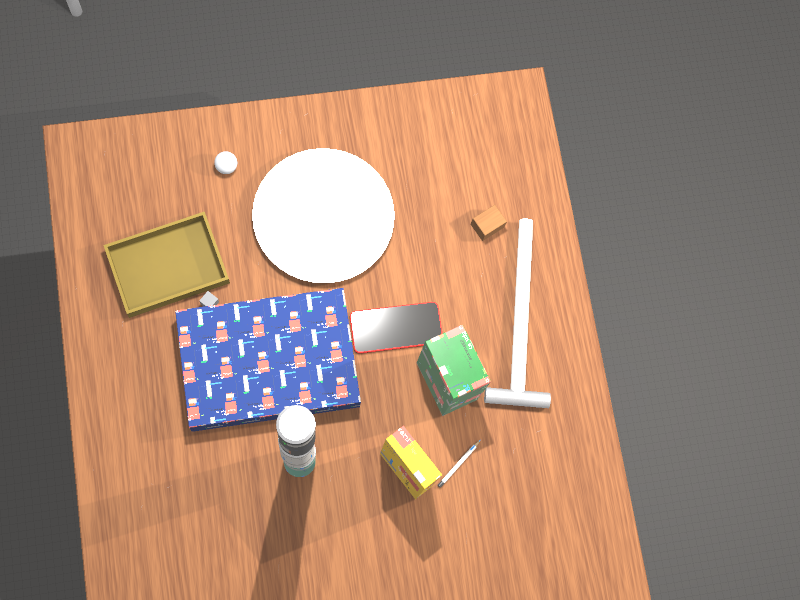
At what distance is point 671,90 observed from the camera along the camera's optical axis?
3.083 metres

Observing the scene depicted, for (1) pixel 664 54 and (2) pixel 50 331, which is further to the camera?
(1) pixel 664 54

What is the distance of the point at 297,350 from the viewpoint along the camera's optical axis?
6.626ft

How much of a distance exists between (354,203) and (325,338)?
265 mm

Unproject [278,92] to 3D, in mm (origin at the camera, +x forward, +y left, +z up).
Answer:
(3007, 302, 515)

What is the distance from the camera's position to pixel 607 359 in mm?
2892

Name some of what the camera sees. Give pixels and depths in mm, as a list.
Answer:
- block (488, 222): 2117 mm
- plate (323, 215): 2132 mm

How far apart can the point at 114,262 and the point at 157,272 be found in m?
0.076

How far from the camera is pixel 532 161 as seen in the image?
2.189 m

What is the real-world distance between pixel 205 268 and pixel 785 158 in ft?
5.427

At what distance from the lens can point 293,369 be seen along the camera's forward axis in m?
2.011

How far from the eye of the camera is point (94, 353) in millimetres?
2046

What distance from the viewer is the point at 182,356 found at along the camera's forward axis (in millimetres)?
2004

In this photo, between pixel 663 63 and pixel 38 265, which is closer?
pixel 38 265

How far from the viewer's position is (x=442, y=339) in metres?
1.921

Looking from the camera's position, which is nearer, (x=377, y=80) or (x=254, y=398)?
(x=254, y=398)

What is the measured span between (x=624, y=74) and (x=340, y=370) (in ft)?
4.723

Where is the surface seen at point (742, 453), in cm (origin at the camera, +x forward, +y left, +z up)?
(285.7, -80.8, -36.2)
